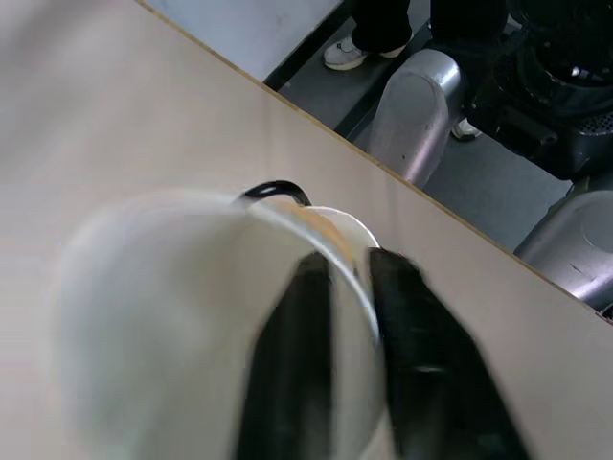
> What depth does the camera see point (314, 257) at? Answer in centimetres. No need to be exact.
~9 centimetres
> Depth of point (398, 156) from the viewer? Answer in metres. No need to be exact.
~0.48 metres
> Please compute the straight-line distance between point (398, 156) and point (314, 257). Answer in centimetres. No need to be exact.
~43 centimetres
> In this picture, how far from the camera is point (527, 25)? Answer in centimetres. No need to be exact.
~28 centimetres
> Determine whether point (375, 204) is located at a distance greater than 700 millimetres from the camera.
Nope
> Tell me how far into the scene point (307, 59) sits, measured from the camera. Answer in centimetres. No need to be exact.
~113 centimetres
